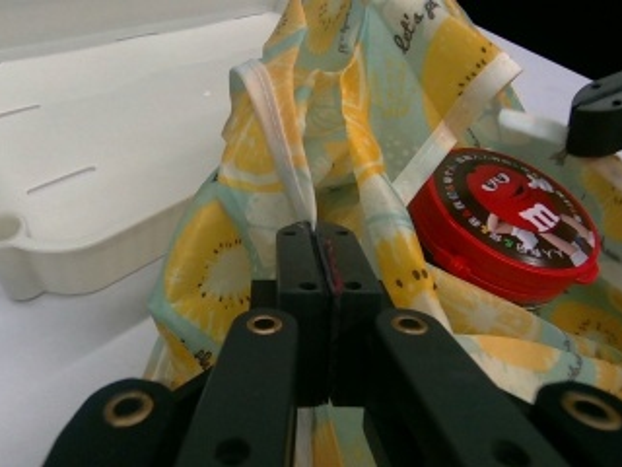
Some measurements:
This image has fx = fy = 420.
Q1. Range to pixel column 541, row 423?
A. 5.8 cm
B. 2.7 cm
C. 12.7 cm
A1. A

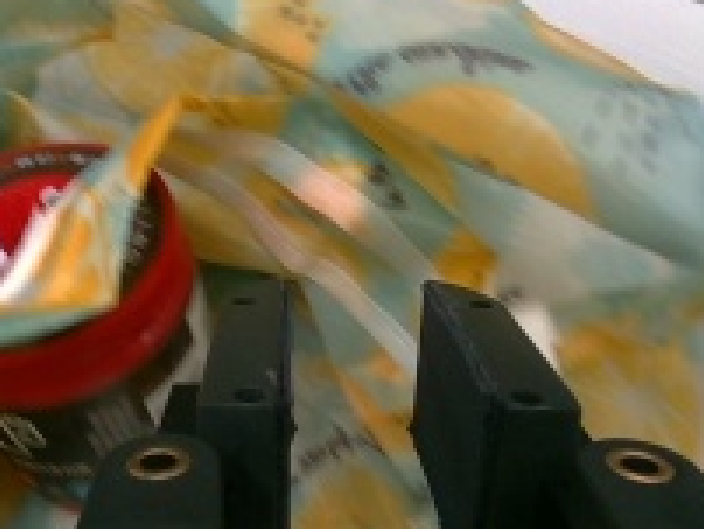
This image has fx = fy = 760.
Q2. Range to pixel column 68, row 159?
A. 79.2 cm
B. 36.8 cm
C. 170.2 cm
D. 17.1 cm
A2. D

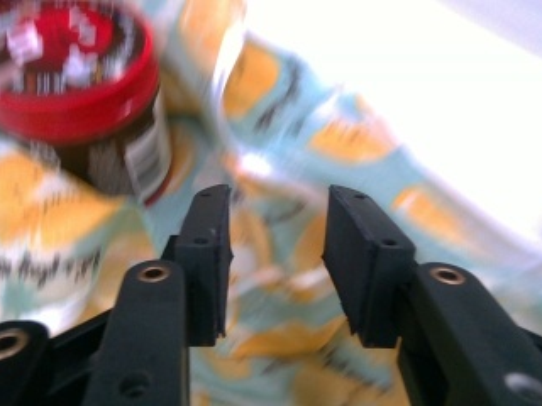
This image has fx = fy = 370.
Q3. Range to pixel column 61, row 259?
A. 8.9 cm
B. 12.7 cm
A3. A

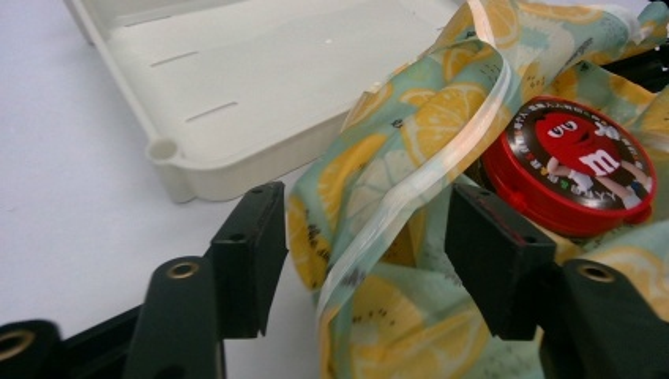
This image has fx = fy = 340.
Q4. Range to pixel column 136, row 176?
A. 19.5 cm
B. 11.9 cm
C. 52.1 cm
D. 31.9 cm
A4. A

